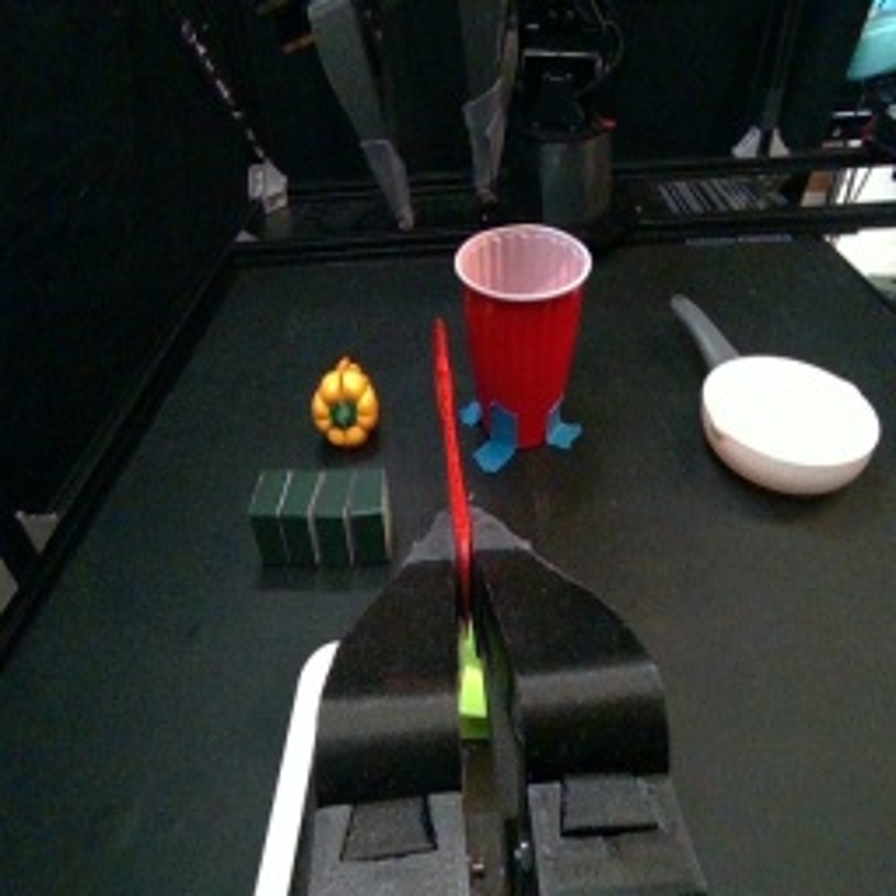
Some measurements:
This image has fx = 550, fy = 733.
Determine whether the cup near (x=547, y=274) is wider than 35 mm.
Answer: yes
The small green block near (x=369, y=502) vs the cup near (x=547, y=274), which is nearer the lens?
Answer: small green block
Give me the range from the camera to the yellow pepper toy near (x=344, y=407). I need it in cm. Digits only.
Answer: 43.2
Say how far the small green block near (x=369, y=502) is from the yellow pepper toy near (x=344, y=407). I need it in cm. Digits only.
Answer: 9.5
